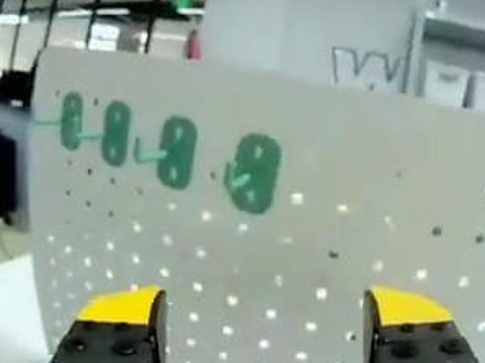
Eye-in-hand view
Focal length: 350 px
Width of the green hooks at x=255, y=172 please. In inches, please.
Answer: 1.2in or so.
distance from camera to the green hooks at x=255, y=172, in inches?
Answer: It's about 7.5in away.
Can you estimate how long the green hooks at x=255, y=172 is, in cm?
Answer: I'd say 4.5cm.
